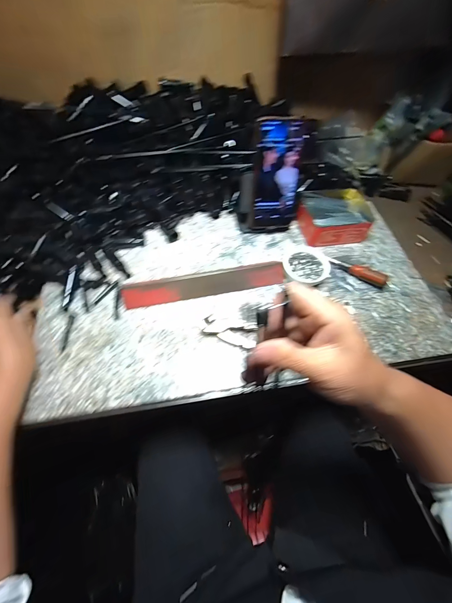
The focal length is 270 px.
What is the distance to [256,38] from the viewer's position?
1.689ft

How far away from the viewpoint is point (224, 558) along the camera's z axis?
356mm

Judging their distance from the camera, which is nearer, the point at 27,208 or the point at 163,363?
the point at 163,363

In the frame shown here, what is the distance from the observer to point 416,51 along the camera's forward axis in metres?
0.568

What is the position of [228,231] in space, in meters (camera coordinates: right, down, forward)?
(0.005, -0.133, 0.510)

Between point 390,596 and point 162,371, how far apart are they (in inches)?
11.86

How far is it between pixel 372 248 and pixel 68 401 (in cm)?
56.8

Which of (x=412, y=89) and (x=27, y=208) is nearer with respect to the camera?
(x=27, y=208)

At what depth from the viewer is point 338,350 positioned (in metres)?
0.192

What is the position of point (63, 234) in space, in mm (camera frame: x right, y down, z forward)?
(-287, -118, 470)

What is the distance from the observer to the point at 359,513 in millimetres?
402

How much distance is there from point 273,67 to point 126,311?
572mm

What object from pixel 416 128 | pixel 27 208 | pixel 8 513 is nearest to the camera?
pixel 8 513

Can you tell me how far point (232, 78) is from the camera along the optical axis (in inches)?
22.47

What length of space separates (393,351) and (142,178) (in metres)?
0.520

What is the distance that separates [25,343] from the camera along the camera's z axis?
33.6cm

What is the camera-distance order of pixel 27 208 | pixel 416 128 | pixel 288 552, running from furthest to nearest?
pixel 416 128 > pixel 27 208 > pixel 288 552

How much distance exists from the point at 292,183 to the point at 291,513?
1.841 feet

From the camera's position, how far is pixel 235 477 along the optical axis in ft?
1.523

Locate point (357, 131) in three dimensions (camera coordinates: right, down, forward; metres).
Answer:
(0.346, -0.447, 0.706)

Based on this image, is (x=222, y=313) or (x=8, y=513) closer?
(x=8, y=513)

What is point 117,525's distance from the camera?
27.73 inches

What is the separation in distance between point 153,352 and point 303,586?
290 millimetres
